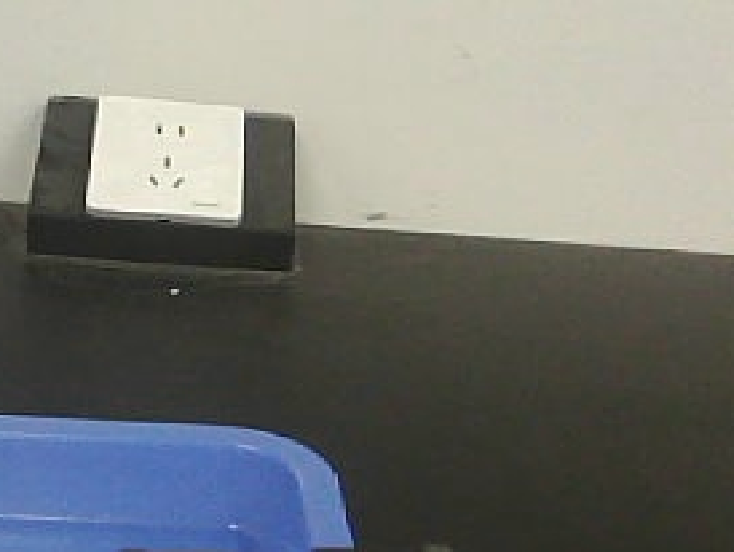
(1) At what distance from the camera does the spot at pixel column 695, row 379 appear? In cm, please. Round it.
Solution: The camera is 67 cm from the spot at pixel column 695, row 379.
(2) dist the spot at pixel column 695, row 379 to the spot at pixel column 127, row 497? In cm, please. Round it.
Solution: Best guess: 32 cm.
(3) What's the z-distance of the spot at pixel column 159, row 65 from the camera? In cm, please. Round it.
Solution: Maybe 77 cm.
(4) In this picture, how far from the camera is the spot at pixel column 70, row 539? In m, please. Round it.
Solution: Approximately 0.46 m.
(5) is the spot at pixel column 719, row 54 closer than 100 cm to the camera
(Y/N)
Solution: Y
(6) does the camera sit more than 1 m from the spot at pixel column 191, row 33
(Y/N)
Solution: N
